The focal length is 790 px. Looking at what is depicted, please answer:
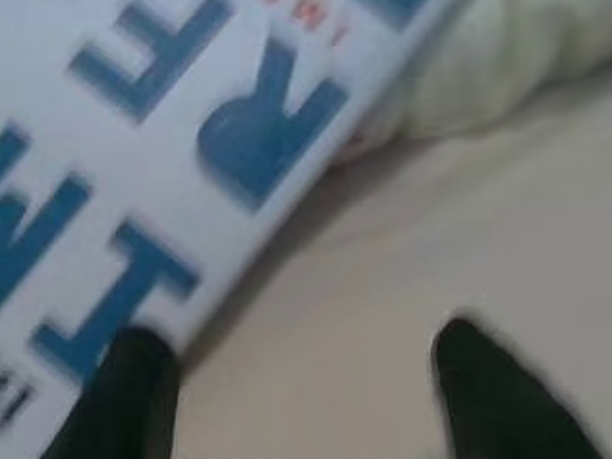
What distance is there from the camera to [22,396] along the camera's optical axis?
0.584 feet

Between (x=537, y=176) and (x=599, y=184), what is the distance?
1.5 centimetres

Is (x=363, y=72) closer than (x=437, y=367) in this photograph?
No

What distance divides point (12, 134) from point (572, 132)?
0.149 metres

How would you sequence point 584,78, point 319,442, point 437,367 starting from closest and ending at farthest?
point 437,367, point 319,442, point 584,78

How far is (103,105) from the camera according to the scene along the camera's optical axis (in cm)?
18.9

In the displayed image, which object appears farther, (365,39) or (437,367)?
(365,39)

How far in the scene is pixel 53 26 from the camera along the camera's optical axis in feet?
0.623

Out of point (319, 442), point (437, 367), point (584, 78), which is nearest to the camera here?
point (437, 367)

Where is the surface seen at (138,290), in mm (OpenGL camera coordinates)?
(-40, -14, -184)

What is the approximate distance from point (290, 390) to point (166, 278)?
1.55 inches

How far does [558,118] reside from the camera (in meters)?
0.227

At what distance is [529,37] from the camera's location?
0.697 ft

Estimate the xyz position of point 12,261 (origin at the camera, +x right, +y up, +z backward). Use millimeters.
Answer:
(-70, -8, -182)

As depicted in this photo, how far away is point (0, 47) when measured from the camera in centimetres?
18.8

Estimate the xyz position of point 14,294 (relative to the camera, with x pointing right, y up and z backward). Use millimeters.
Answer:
(-69, -15, -181)

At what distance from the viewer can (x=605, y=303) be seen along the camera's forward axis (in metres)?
0.186

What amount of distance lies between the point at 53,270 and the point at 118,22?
64 millimetres

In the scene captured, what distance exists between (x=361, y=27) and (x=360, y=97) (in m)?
0.018

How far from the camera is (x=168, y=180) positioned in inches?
7.41

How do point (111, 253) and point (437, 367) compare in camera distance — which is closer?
point (437, 367)

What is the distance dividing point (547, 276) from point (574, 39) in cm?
6.7

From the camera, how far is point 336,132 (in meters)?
0.194
